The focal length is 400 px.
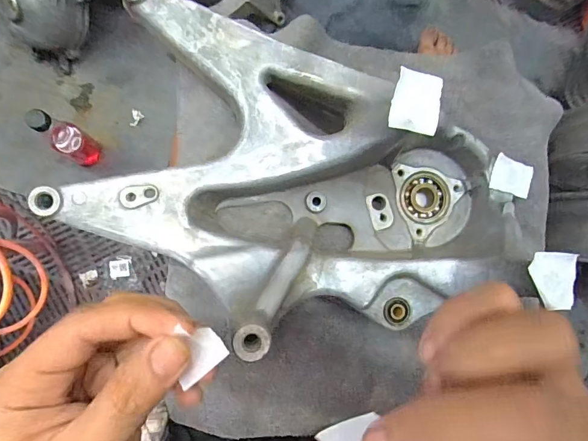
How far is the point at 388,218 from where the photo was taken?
1.161ft

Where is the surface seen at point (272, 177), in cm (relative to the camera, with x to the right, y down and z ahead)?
(-1.6, -3.3, 30.1)

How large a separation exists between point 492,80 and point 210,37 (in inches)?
10.41

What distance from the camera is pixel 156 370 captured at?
0.524 ft

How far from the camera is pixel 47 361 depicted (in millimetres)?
159

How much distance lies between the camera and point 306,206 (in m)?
0.34

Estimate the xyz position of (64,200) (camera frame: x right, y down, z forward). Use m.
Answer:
(-0.161, -0.014, 0.280)

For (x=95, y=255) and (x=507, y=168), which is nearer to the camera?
(x=507, y=168)

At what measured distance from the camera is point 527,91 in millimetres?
366

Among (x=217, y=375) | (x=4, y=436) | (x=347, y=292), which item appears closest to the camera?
(x=4, y=436)

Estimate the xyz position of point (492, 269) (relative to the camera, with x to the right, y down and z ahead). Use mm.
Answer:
(141, 35, 281)

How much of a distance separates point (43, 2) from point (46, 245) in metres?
0.41

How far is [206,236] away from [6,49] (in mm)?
742

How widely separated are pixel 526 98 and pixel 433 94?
0.18 meters

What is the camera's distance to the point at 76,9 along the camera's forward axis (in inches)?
26.60

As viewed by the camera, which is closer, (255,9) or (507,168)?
(507,168)

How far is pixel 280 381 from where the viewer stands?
33.8cm

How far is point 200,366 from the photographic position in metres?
0.18

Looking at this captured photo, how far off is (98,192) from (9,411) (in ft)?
0.54

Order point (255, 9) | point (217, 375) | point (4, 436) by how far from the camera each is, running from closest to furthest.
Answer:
1. point (4, 436)
2. point (217, 375)
3. point (255, 9)

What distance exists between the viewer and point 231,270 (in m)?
0.28

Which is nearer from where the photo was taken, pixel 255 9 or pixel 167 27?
pixel 167 27

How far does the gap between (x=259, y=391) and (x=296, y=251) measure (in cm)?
13.6
